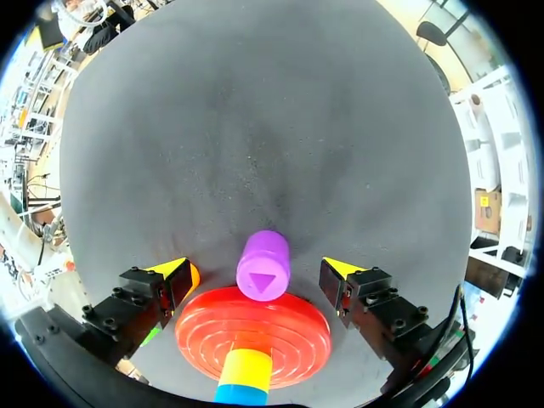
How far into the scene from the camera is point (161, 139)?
14.8cm

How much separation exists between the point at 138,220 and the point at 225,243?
0.10 metres

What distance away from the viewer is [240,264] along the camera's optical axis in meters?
0.09

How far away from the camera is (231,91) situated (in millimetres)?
140

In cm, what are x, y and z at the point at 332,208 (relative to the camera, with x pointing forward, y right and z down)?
(13.5, 5.6, 0.8)

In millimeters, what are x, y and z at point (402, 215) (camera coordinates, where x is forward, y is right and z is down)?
(128, 130, 16)

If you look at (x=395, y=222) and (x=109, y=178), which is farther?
(x=109, y=178)

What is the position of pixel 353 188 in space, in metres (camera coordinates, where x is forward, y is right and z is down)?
(0.133, 0.074, -0.008)

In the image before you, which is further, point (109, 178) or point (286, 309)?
point (109, 178)

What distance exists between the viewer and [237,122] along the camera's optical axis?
0.460ft

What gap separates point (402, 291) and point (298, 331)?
12.2cm

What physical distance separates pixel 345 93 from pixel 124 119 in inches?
9.49

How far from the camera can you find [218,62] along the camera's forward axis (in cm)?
14.0

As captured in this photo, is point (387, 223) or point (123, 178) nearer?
point (387, 223)

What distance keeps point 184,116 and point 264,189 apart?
102 millimetres

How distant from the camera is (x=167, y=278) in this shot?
73 millimetres

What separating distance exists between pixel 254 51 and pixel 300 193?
5.85 inches

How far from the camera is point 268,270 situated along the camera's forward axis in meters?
0.09

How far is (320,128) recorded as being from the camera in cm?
13.4

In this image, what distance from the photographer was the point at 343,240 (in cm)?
13.5

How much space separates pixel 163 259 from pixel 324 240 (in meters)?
0.15
